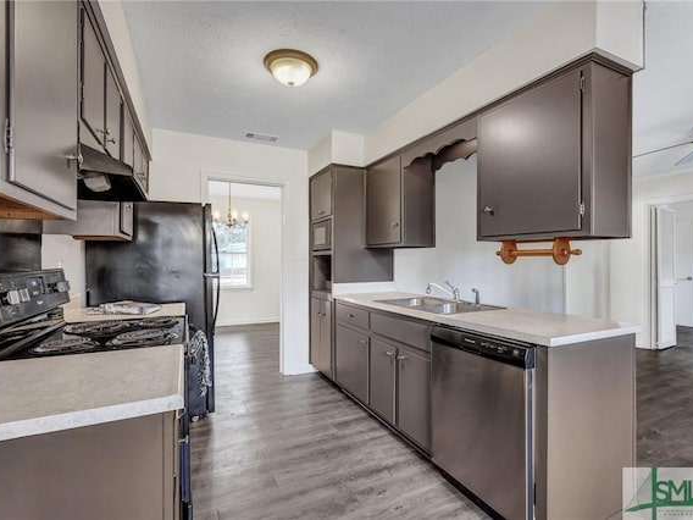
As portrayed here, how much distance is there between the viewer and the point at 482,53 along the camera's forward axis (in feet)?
7.25

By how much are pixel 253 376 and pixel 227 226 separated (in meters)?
3.39

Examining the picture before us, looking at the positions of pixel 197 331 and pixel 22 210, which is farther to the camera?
pixel 197 331

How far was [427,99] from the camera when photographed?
9.05 ft

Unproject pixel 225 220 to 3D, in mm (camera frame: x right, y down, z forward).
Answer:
(-2318, -757, 6945)

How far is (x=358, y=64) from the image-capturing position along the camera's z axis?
2.41m

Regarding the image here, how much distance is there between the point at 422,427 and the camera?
2.24 m

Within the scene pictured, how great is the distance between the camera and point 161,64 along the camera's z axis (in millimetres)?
2448

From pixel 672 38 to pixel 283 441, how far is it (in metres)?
3.52

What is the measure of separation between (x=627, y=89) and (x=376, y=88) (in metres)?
1.61

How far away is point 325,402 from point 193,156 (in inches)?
109

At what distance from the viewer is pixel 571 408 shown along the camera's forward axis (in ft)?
5.04

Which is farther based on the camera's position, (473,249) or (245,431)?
(473,249)

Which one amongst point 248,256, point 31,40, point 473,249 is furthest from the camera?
point 248,256

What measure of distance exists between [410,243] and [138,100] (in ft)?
7.60

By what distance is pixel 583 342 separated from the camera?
1566 millimetres

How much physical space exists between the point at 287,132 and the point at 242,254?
13.7 feet

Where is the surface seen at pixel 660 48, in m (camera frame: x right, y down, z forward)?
(1.93, -1.30, 2.14)

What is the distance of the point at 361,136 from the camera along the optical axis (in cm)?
374

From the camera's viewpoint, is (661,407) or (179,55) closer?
(179,55)

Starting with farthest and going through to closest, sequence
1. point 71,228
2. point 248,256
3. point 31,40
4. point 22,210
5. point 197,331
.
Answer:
point 248,256 → point 197,331 → point 71,228 → point 22,210 → point 31,40

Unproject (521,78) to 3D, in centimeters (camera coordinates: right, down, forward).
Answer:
(97, -100, 195)

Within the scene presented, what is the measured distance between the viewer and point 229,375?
4.02 meters
